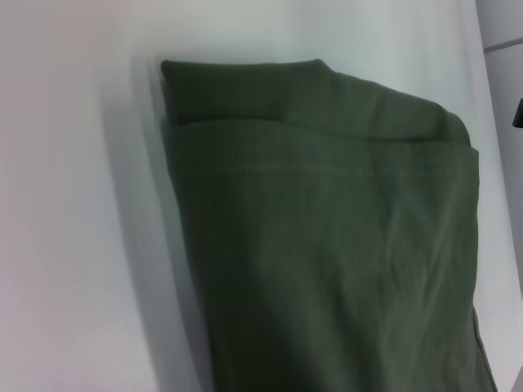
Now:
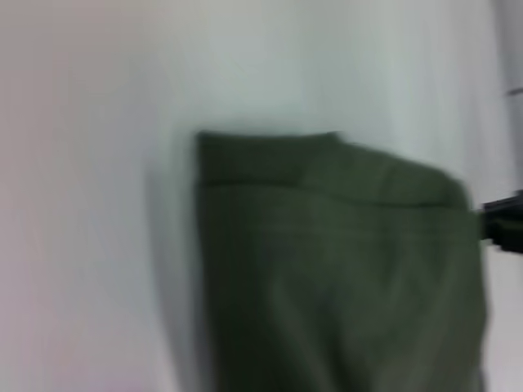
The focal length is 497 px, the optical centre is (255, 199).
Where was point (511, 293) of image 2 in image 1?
[489, 246]
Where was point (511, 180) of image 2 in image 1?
[489, 135]
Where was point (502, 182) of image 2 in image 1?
[482, 137]
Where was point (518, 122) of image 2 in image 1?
[497, 78]
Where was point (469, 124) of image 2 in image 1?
[452, 75]
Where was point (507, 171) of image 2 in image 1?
[486, 127]
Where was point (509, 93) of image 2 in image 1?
[486, 50]
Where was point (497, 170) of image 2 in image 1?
[477, 124]
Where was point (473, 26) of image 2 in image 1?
out of view
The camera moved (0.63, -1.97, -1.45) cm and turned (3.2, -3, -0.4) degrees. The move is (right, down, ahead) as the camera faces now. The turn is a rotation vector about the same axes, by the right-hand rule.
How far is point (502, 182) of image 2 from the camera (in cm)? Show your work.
Same point in image 1: (482, 137)
Lens distortion: small
With the camera's turn undone = (482, 137) rotated by (-3.2, 3, 0.4) degrees = (513, 166)
Disparity in y = 166 - 182 = -16 px
Pixels from centre = 166 - 199 = -33 px
Depth = (focal length · move down - pixels from centre · move ahead) / disparity = (497 · (-1.97) - (-33) · (-1.45)) / (-16) = (-979.09 - 47.85) / (-16) = -1026.94 / (-16) = 64.2 cm
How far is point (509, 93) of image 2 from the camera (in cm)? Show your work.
Same point in image 1: (486, 50)
Lens distortion: small
With the camera's turn undone = (486, 50) rotated by (-3.2, 3, 0.4) degrees = (516, 78)
Disparity in y = 78 - 93 = -15 px
Pixels from centre = 78 - 199 = -121 px
Depth = (focal length · move down - pixels from centre · move ahead) / disparity = (497 · (-1.97) - (-121) · (-1.45)) / (-15) = (-979.09 - 175.45) / (-15) = -1154.54 / (-15) = 77.0 cm
